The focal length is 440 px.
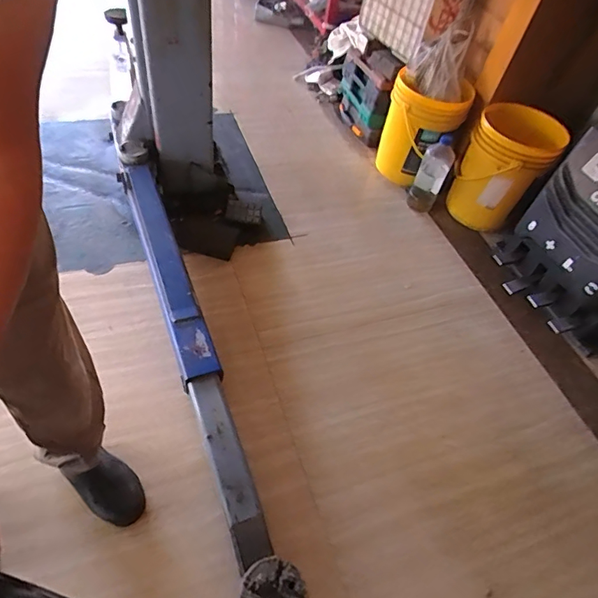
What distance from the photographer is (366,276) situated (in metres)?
1.425

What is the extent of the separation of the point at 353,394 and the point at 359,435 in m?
0.112

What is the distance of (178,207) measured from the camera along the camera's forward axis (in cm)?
146.2

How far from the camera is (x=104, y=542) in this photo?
876 millimetres

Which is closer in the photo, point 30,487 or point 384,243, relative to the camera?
point 30,487

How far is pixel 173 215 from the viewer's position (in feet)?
4.772

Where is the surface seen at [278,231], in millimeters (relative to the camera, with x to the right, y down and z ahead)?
(-70, -227, 1476)

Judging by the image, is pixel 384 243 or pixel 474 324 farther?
pixel 384 243

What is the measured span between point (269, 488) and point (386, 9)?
5.260 feet

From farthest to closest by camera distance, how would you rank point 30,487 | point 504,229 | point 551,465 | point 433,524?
point 504,229, point 551,465, point 433,524, point 30,487

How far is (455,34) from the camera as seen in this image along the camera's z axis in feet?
4.592

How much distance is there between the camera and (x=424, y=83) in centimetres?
146.8

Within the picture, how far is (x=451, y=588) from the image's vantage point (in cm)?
90.2

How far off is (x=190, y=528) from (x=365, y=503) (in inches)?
15.19

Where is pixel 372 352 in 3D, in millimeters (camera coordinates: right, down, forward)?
(211, 153, 1254)

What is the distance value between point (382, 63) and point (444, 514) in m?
1.491

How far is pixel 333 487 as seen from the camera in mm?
1004

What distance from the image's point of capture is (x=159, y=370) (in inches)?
44.48

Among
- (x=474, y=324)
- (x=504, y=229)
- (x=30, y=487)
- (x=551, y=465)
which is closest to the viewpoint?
(x=30, y=487)

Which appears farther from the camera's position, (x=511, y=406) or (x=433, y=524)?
(x=511, y=406)

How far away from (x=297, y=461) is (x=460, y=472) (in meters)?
0.387

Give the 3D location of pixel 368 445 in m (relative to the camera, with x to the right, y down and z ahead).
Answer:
(0.171, 0.359, 1.070)

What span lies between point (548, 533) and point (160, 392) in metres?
0.953
